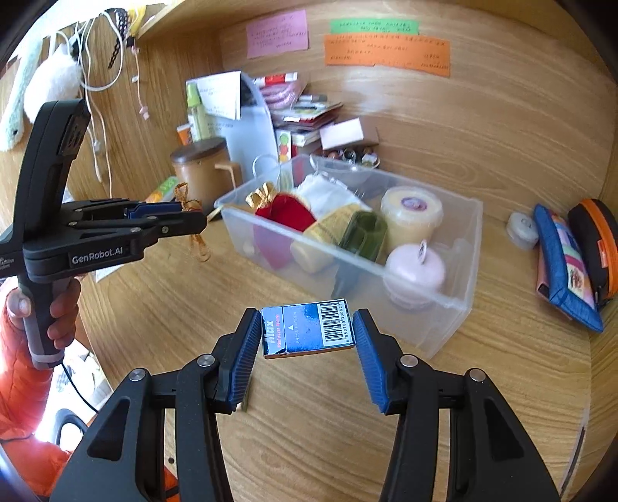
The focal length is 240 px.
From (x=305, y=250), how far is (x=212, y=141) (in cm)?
24.3

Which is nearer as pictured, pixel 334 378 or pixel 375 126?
pixel 334 378

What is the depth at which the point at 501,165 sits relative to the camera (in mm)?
254

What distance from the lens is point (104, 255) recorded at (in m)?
0.108

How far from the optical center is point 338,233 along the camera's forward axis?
10.00 inches

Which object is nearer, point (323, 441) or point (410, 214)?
point (323, 441)

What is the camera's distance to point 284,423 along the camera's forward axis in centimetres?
14.7

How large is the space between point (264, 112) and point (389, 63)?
208 millimetres

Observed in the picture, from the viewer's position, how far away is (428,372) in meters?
0.067

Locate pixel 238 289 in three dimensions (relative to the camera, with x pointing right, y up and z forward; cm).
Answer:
(-7.1, -3.4, 24.6)

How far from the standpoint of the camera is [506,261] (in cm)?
23.9

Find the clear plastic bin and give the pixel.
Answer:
(443, 297)

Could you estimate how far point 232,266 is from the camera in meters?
0.272

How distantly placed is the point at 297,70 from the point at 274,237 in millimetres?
349

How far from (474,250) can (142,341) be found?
324mm

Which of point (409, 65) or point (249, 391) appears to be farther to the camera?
point (409, 65)

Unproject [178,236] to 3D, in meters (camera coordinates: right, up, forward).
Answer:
(-0.194, 0.030, 0.327)

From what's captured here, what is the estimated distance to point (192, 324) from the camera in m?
0.215
